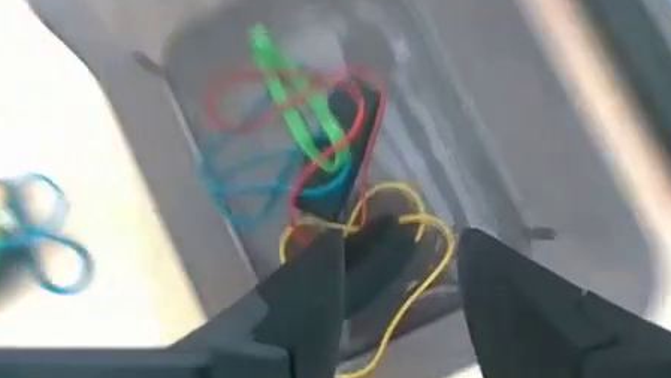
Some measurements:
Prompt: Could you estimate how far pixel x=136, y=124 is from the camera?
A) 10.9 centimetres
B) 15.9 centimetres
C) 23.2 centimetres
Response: C

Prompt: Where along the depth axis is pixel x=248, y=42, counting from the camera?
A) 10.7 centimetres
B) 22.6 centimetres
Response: B

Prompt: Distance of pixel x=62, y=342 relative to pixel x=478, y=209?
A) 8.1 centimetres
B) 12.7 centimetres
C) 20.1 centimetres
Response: C

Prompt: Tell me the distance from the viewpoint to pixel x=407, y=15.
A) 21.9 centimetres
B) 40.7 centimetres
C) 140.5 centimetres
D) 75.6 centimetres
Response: A

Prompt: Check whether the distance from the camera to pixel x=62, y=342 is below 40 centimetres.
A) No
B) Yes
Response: B

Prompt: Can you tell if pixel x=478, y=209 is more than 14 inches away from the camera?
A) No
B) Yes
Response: A

